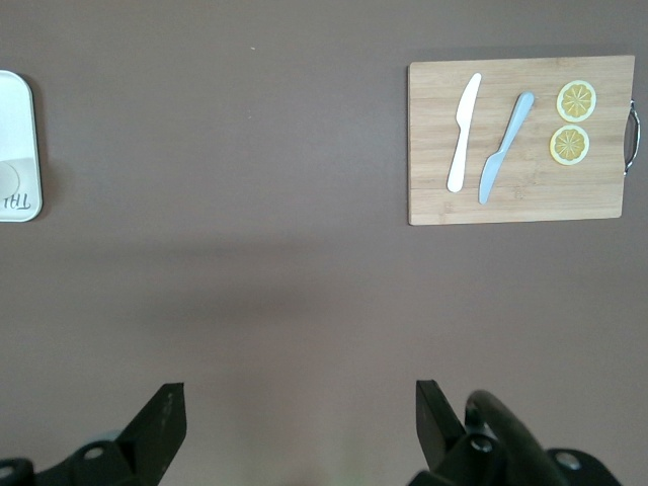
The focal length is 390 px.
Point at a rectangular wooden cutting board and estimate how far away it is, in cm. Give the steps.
Pixel: (534, 189)
Edges: (409, 143), (623, 137)
Span in the image = sqrt((623 - 409)^2 + (143 - 137)^2) = 214 px
Physical span ≈ 32.8 cm
Depth = focal length * physical span / span in the image = 390 * 32.8 / 214 = 59.8 cm
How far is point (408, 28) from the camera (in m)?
0.573
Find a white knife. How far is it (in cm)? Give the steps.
Pixel: (467, 103)
Edges: (452, 191), (472, 76)
Span in the image = sqrt((472 - 452)^2 + (191 - 76)^2) = 117 px
Physical span ≈ 17.1 cm
Depth = focal length * physical span / span in the image = 390 * 17.1 / 117 = 57.0 cm
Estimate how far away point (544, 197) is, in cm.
60.0
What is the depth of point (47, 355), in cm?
64.1
